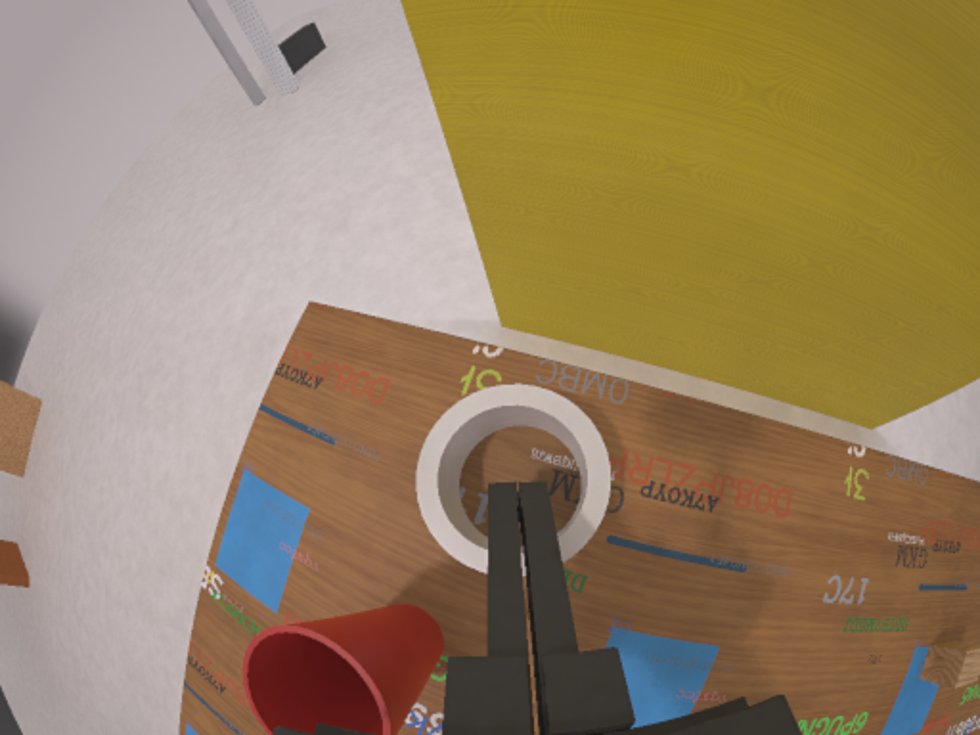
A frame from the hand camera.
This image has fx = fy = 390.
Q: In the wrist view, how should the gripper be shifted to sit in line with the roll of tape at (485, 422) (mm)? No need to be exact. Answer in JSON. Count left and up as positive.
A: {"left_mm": 16, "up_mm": 13}
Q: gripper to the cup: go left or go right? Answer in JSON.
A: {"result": "left"}
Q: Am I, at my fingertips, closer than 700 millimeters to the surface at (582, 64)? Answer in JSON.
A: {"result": true}
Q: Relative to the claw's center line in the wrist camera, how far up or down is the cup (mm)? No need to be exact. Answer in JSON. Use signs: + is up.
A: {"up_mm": -89}
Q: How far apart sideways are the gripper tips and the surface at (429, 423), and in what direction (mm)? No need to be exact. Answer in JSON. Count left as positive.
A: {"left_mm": 53}
